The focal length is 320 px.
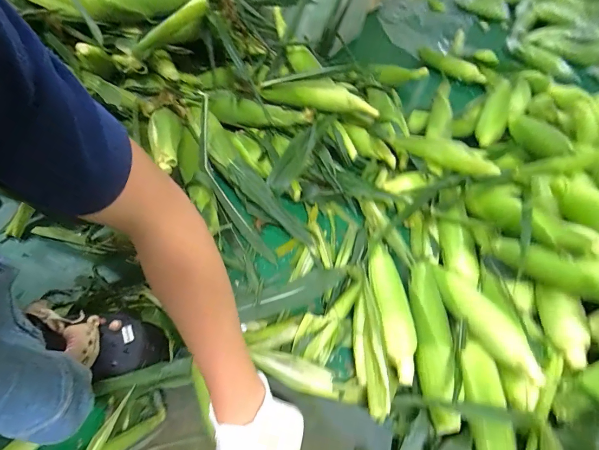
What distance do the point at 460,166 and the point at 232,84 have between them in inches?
19.48

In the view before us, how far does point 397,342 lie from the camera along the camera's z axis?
47.9cm

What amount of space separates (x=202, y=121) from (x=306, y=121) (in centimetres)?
20.8

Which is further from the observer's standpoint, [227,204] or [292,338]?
[227,204]

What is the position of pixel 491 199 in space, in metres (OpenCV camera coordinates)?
(0.346, -0.046, 0.573)

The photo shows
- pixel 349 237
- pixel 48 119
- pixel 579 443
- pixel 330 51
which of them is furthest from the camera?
pixel 330 51

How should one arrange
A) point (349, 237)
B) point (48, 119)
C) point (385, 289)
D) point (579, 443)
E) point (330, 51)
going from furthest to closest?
point (330, 51)
point (349, 237)
point (385, 289)
point (579, 443)
point (48, 119)

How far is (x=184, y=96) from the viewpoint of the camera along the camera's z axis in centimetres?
61.0

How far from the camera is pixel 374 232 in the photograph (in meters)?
0.588

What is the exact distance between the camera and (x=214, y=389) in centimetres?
29.9

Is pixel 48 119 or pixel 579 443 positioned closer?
pixel 48 119

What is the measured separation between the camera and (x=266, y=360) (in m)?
0.442

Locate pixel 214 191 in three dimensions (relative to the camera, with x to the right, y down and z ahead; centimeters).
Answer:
(-15.8, -6.2, 58.9)

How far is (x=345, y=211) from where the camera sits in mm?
645

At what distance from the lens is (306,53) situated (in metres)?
0.690

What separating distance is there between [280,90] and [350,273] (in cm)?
40.1

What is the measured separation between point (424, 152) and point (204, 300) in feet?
1.707

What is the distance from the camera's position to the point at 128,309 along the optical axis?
1.577ft

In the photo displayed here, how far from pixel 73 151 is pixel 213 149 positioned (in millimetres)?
417

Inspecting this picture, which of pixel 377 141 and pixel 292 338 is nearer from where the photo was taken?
pixel 292 338

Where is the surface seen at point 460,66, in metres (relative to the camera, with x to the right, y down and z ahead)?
(0.438, -0.432, 0.867)

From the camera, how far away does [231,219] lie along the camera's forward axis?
590 millimetres

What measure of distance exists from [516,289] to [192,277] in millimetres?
523
